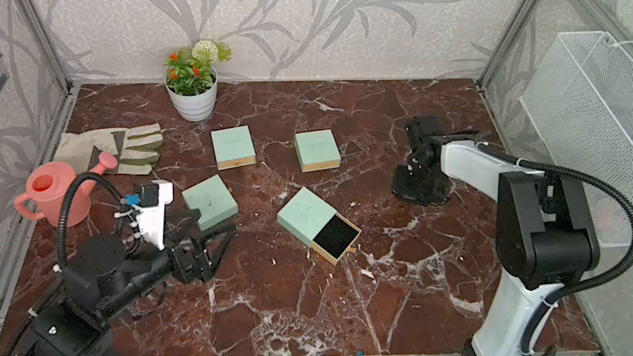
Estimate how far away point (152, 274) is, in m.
0.60
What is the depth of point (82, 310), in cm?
55.5
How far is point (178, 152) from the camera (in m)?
1.08
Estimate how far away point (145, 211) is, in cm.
60.1
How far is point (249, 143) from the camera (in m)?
1.06
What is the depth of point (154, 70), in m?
1.25
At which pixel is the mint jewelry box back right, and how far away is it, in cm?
(318, 150), 105.5 cm
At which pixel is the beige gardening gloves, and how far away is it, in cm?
(136, 149), 107.6 cm
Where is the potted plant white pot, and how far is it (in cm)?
(200, 106), 109.5 cm
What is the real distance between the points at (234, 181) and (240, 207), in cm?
7.9
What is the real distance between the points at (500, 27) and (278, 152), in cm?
66.2
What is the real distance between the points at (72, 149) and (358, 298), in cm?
74.0
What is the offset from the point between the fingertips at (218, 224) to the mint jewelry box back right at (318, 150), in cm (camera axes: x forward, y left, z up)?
36.8, -20.5, 8.9
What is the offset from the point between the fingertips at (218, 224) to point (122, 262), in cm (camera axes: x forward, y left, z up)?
-16.8, 9.9, -0.6
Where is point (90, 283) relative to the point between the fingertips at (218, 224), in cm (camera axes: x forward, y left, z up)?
-18.3, 13.0, -2.5
